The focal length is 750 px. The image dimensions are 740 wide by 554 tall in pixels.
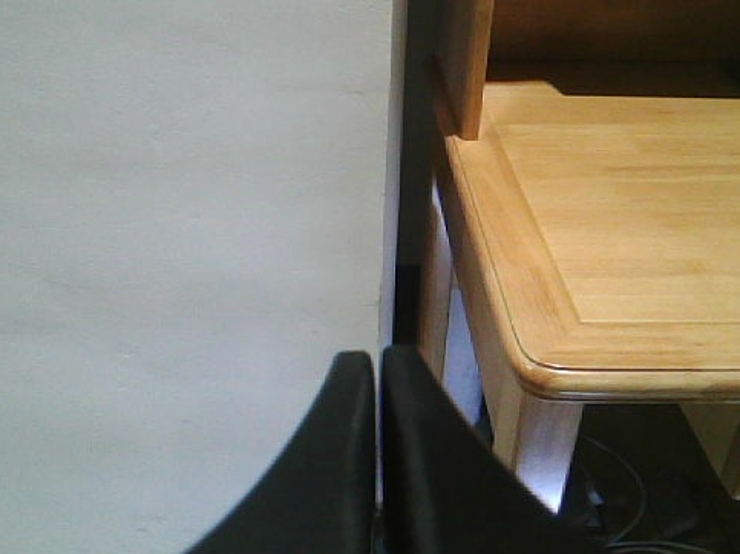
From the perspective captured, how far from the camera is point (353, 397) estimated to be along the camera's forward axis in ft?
0.293

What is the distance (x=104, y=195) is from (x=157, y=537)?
43.5 centimetres

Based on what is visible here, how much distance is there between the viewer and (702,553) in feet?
3.933

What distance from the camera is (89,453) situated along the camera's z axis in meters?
0.820

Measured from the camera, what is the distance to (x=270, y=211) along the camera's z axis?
0.645 metres

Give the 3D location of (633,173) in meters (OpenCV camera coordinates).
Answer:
(0.214, -0.084, 0.615)

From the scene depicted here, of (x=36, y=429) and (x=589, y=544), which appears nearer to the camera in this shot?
(x=589, y=544)

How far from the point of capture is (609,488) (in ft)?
4.238

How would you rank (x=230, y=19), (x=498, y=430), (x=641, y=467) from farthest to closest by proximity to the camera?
(x=641, y=467) > (x=230, y=19) > (x=498, y=430)

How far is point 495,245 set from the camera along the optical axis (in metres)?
0.523

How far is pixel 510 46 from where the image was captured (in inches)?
32.59

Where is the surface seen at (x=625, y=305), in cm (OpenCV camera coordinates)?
(15.6, 1.7, 46.9)

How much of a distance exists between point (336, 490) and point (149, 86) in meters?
0.599

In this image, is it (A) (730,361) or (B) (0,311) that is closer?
(A) (730,361)

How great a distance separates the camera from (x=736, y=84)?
2.568ft

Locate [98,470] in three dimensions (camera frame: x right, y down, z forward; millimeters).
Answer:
(-289, 205, 837)

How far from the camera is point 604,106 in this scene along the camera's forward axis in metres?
0.731

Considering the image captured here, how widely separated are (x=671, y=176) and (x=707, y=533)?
0.827 metres

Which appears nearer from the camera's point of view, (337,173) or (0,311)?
(337,173)

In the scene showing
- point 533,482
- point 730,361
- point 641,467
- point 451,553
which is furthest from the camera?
point 641,467

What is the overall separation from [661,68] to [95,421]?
0.707 metres

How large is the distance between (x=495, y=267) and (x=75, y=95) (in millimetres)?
374

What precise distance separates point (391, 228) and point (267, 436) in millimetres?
278
